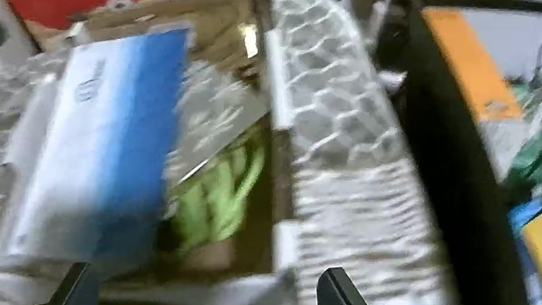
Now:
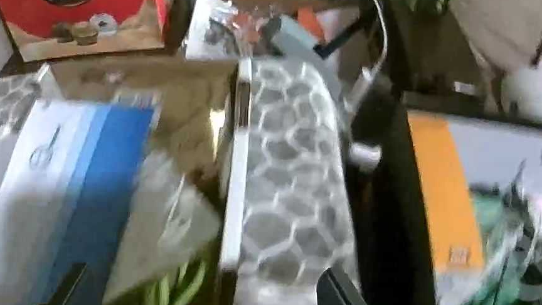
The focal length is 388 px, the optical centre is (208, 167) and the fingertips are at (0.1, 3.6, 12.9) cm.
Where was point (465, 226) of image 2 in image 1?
[497, 91]
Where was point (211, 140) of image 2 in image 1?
[245, 46]
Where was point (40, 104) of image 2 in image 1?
[79, 48]
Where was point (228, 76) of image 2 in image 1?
[250, 0]
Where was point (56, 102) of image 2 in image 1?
[94, 43]
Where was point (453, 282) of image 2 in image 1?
[499, 134]
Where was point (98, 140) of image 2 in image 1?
[140, 64]
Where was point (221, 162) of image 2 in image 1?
[259, 62]
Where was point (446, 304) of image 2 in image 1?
[496, 157]
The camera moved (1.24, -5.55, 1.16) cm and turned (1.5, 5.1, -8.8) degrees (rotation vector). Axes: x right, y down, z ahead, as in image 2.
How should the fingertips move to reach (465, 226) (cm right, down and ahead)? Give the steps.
In image 1: (497, 91)
Lens distortion: too large to triangulate
Depth by eye: about 19.6 cm
Right of the camera: about 15.7 cm
Down from the camera: about 3.6 cm
From the fingertips = (right, down, depth) - fingertips = (15.7, 3.6, 19.6) - (0.1, 3.6, 12.9) = (15.6, 0.0, 6.7) cm
Between the fingers? no
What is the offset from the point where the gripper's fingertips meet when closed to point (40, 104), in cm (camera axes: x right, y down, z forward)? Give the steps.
In image 1: (79, 48)
Lens distortion: too large to triangulate
Depth by eye: about 26.8 cm
Right of the camera: about -12.6 cm
Down from the camera: about -4.7 cm
From the fingertips = (right, down, depth) - fingertips = (-12.6, -4.7, 26.8) - (0.1, 3.6, 12.9) = (-12.7, -8.3, 13.9) cm
Between the fingers? no
